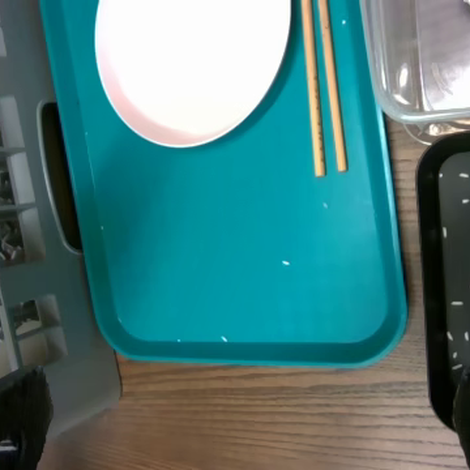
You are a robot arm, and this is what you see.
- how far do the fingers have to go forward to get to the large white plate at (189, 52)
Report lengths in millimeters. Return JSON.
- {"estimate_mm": 314}
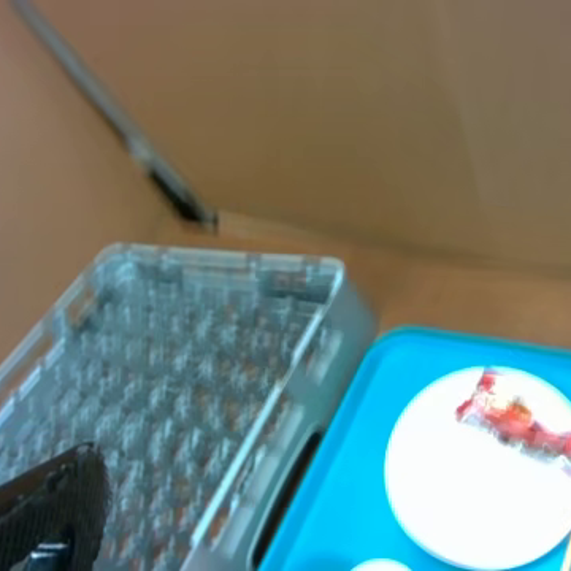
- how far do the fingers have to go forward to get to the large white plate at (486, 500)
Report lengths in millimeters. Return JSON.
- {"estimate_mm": 269}
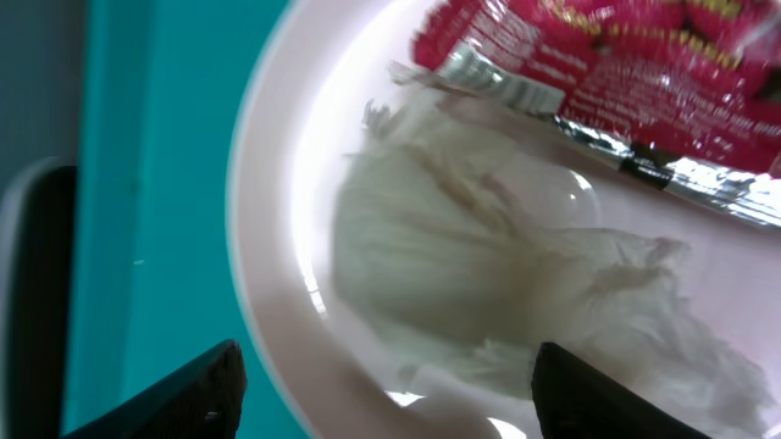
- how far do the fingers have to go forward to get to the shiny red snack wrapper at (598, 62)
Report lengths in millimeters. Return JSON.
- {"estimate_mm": 35}
